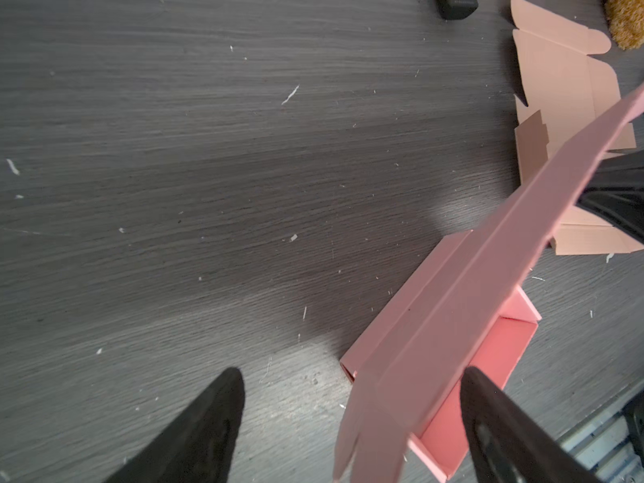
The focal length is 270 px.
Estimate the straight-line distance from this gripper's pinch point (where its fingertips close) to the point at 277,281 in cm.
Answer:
13.2

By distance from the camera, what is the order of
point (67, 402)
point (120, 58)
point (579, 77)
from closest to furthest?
point (67, 402)
point (120, 58)
point (579, 77)

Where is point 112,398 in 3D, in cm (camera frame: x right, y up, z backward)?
(-13.1, -9.2, -19.0)

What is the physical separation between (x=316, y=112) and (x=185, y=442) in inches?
9.05

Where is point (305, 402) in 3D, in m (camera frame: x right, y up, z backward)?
(-0.011, -0.117, -0.217)

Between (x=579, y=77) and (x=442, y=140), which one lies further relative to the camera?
(x=579, y=77)

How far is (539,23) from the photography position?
324 mm

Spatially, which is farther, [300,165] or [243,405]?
[300,165]

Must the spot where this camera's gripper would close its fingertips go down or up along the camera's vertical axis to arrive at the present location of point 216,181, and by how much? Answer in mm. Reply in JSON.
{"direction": "up", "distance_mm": 90}

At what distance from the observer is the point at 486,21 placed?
305mm

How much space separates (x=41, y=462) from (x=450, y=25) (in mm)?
482

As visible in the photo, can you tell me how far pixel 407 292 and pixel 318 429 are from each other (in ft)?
0.41

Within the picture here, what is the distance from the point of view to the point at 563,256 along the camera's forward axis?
0.30 m

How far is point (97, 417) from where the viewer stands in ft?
0.61

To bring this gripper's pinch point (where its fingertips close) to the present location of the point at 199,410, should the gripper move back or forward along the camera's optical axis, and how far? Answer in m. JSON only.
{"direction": "back", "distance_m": 0.018}

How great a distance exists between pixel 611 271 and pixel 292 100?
1.467 feet

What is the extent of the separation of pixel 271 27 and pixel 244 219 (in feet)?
0.53

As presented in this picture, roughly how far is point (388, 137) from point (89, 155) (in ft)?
0.76

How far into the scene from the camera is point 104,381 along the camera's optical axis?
0.19 meters

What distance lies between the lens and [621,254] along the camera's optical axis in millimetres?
330

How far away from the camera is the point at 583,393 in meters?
0.29

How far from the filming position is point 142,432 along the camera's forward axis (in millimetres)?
192

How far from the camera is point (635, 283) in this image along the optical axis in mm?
333

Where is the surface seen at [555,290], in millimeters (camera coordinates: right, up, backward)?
(277, -54, -294)

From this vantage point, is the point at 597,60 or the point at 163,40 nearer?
the point at 163,40

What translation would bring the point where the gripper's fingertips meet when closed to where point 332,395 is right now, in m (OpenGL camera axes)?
(0.001, -0.069, -0.127)

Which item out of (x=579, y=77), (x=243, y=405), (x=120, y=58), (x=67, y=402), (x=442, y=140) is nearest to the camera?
(x=243, y=405)
